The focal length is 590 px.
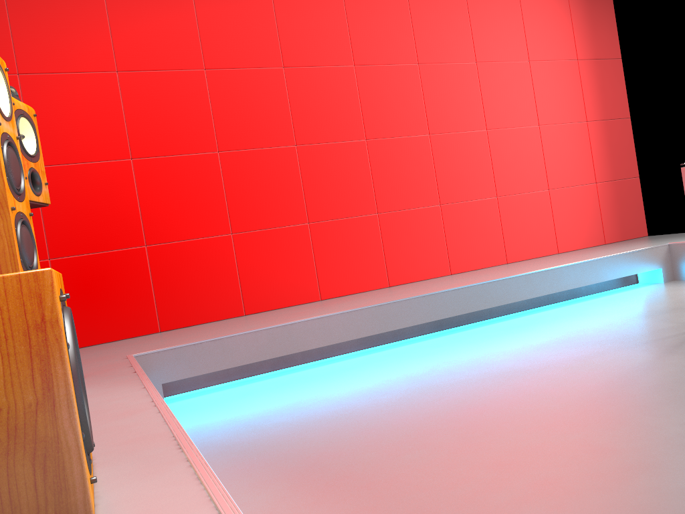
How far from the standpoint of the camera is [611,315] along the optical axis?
3.07 meters

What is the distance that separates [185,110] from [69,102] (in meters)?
0.62

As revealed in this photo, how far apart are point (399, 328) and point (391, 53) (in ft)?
6.65

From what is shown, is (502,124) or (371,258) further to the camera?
(502,124)

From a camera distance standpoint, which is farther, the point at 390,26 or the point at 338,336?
the point at 390,26

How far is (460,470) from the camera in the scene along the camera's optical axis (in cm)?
142

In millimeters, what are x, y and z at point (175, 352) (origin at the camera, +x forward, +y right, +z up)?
(2646, -744, -425)

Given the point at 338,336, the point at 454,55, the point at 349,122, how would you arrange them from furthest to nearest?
the point at 454,55 → the point at 349,122 → the point at 338,336

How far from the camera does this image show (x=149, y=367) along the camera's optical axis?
260 centimetres

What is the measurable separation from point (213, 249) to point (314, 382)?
1.26 meters

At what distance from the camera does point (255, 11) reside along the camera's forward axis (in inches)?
146

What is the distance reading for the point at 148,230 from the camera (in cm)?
339

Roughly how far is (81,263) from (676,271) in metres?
3.69

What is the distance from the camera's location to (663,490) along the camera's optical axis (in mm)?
1169

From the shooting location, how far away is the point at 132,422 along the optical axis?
1.37 m

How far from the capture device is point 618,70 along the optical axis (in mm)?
4936

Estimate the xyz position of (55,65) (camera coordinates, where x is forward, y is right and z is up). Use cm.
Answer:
(324, -156, 105)

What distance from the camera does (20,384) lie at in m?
0.79

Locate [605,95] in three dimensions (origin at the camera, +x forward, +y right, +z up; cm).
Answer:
(486, 215, 132)

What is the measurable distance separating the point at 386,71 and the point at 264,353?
2229 millimetres

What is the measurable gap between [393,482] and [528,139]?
12.0 feet

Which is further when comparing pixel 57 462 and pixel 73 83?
pixel 73 83

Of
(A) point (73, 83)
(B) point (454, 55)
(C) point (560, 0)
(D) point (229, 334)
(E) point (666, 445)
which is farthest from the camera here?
(C) point (560, 0)
